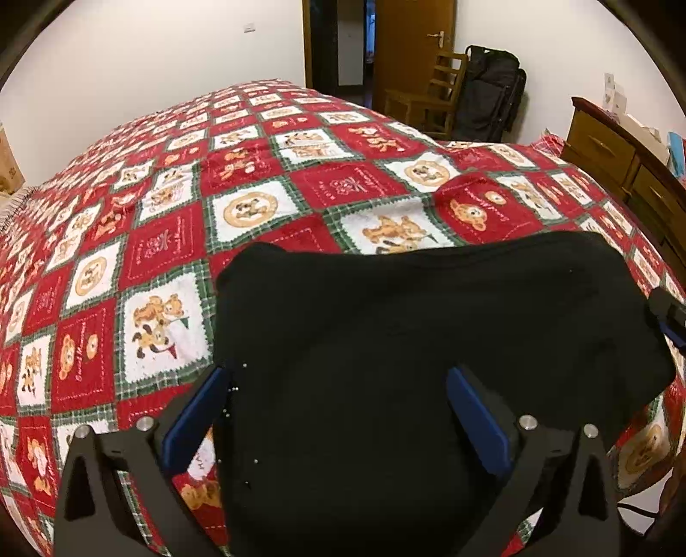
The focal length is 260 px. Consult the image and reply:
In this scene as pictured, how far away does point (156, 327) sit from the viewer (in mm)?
151

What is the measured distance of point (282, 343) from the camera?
11.7 centimetres

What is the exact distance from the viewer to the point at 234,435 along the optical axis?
97mm

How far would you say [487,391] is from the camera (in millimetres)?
82

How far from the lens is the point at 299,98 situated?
1.687 ft

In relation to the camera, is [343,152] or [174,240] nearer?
[174,240]

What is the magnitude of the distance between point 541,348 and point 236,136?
465 millimetres

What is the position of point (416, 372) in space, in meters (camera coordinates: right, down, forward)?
(0.035, 0.034, 0.108)

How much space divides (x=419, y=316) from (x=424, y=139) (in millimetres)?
309

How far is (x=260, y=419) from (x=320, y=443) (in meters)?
0.028

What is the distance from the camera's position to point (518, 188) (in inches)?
8.91

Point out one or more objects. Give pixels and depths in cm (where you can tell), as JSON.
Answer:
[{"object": "wooden chair", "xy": [428, 102], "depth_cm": 133.7}, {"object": "wooden dresser", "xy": [621, 158]}, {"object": "black pants", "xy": [420, 342], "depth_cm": 11.5}]

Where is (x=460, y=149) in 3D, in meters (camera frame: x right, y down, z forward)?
(0.171, -0.200, 0.297)

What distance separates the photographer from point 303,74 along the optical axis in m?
1.634

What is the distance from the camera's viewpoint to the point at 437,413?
9.6 cm

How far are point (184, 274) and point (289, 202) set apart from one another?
10.8cm

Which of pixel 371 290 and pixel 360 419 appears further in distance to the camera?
pixel 371 290

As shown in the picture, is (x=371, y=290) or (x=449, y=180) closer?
(x=371, y=290)
